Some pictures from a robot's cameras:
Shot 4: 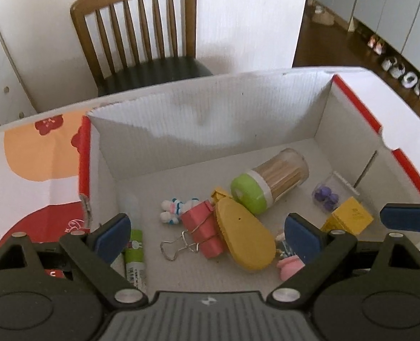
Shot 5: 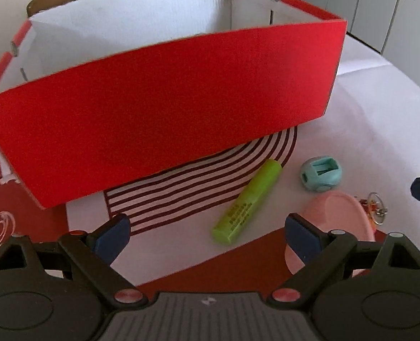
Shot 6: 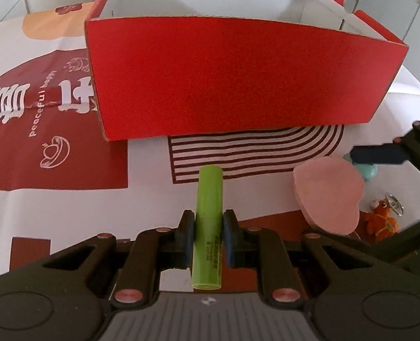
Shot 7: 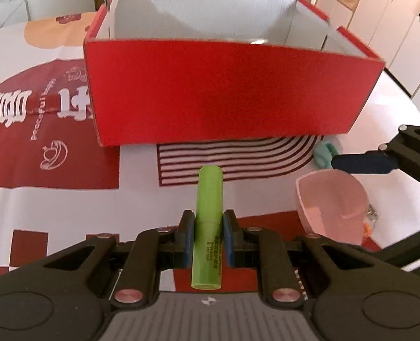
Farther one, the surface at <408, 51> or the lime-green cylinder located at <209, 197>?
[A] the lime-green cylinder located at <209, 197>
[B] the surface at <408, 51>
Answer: B
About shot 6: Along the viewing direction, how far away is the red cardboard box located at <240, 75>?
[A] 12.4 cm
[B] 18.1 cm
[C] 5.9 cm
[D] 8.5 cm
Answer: B
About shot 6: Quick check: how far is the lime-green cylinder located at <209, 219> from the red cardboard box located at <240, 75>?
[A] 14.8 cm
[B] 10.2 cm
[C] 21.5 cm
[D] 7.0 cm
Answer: B
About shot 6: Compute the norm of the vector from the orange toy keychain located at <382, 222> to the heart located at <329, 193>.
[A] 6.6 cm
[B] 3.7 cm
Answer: A
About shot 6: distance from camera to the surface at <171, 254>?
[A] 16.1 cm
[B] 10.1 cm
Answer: B
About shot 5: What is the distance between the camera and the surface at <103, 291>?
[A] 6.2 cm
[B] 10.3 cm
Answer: A
